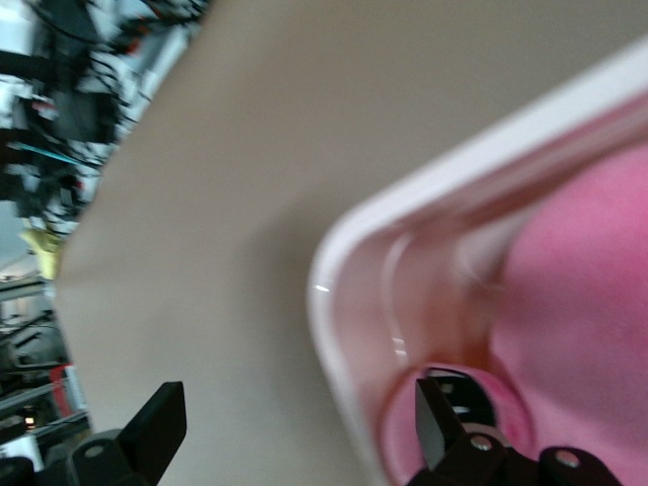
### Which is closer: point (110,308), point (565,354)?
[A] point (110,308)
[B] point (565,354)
B

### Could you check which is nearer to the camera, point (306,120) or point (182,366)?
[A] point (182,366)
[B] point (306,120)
B

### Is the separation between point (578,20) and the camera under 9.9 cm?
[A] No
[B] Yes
A

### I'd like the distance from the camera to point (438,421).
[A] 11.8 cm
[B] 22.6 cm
A

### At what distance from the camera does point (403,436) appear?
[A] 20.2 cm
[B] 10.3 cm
A

